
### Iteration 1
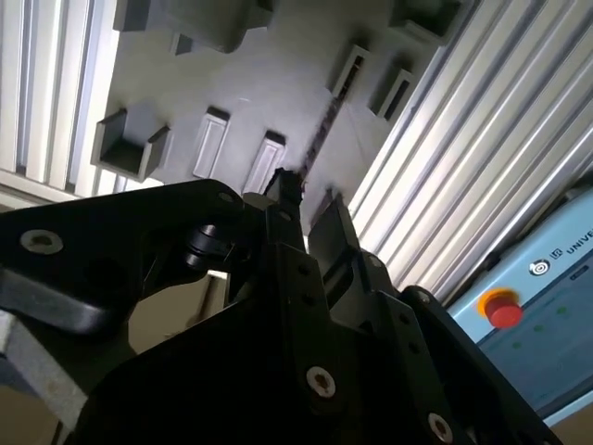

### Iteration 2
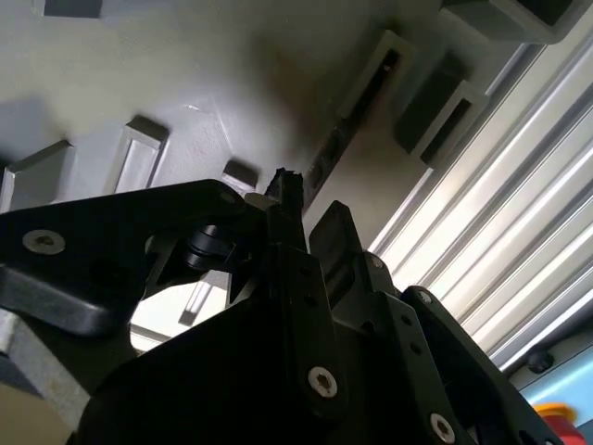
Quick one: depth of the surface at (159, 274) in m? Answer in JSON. {"answer_m": 0.089}
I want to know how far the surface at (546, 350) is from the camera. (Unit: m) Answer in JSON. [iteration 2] {"answer_m": 0.253}
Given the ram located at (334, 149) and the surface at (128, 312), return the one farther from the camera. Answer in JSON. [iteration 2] {"answer": "ram located at (334, 149)"}
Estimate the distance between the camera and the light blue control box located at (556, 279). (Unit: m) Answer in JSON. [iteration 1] {"answer_m": 0.333}
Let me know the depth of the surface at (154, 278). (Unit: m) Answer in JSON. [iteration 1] {"answer_m": 0.092}
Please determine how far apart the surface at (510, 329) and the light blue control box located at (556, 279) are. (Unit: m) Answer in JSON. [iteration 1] {"answer_m": 0.067}
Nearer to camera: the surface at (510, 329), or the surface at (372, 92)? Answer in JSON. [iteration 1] {"answer": "surface at (372, 92)"}
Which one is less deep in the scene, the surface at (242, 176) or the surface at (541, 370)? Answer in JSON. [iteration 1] {"answer": "surface at (242, 176)"}
